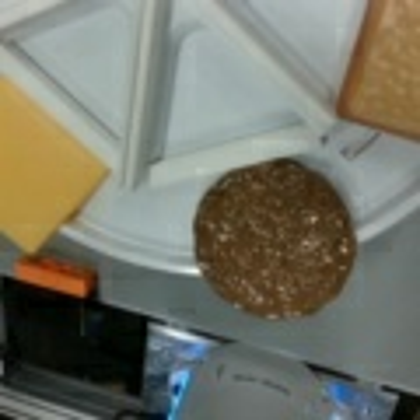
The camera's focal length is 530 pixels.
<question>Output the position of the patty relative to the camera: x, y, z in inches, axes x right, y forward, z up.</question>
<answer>(0.8, 9.1, -0.2)</answer>
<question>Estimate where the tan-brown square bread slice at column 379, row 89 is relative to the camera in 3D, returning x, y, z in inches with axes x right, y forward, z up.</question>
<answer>(2.1, 7.4, 1.9)</answer>
